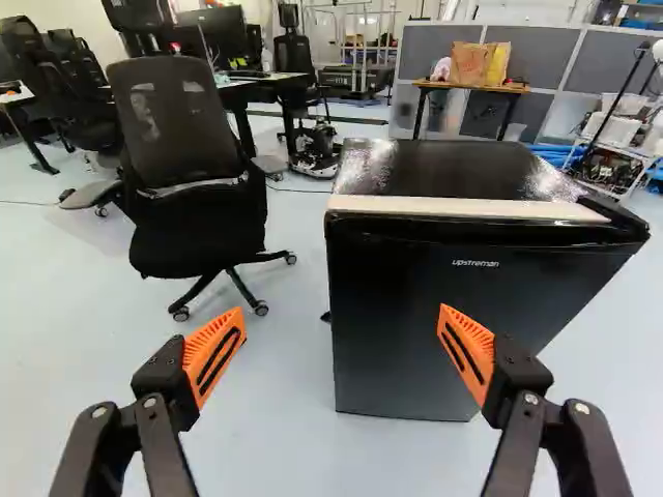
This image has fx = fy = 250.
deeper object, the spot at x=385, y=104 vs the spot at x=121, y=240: The spot at x=385, y=104
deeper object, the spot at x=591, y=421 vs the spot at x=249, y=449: The spot at x=249, y=449
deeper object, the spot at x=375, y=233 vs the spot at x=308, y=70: The spot at x=308, y=70
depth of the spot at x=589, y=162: 2.1 m
